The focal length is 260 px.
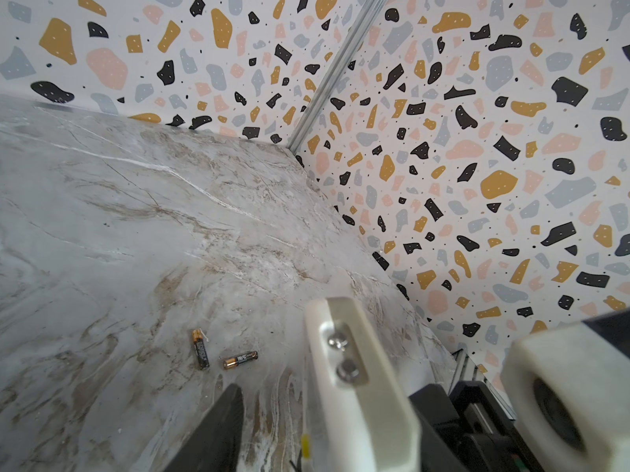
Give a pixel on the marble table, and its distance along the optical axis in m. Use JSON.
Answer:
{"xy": [100, 205], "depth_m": 0.343}

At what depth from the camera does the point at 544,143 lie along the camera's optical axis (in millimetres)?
552

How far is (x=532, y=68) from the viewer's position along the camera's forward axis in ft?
1.802

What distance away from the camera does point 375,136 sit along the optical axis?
0.734 metres

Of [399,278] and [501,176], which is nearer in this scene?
[501,176]

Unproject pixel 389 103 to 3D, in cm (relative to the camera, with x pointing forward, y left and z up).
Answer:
(70.3, -19.2, 31.8)

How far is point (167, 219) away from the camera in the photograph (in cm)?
39.1

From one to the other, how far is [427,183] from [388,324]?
1.134ft

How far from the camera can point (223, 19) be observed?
1.656 ft

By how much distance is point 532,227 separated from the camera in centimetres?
57.4

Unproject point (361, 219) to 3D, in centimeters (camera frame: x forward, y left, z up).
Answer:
(78.1, -13.4, 4.3)

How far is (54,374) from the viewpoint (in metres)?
0.219

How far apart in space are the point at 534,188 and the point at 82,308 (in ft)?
2.537

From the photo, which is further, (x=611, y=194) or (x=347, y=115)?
(x=347, y=115)

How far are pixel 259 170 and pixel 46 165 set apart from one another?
37.2cm

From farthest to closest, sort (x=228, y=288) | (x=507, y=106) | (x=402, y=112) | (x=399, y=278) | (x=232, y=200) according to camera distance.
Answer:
(x=399, y=278) → (x=402, y=112) → (x=507, y=106) → (x=232, y=200) → (x=228, y=288)

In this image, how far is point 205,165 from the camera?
20.73 inches

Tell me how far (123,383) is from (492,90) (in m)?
0.781
